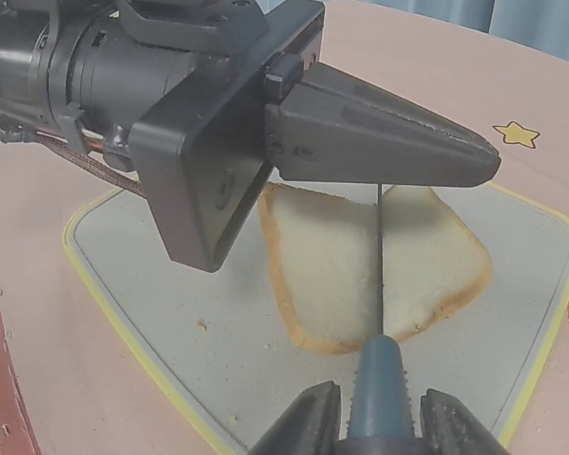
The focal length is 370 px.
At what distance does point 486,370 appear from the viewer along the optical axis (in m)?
0.126

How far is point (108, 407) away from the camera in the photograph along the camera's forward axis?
0.148m

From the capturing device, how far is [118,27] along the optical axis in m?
0.109

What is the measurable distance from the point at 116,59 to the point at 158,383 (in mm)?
123

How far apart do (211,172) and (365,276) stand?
0.289 feet

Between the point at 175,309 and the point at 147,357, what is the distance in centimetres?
2.5

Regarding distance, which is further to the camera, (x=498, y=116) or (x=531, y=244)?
(x=498, y=116)

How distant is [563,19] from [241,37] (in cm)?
93.7

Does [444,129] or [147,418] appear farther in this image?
[147,418]

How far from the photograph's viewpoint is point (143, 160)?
8.3 cm

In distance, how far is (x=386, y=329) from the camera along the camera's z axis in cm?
13.9

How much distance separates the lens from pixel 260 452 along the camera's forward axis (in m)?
0.070

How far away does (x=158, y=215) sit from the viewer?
0.320 feet

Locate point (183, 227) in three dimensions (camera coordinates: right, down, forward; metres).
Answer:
(-0.026, 0.000, 0.097)

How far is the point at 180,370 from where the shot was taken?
153 mm

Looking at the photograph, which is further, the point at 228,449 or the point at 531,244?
the point at 531,244

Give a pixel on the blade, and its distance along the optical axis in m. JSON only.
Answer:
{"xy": [379, 254], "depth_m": 0.158}

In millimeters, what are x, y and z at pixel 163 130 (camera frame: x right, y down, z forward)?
(-27, -20, 78)
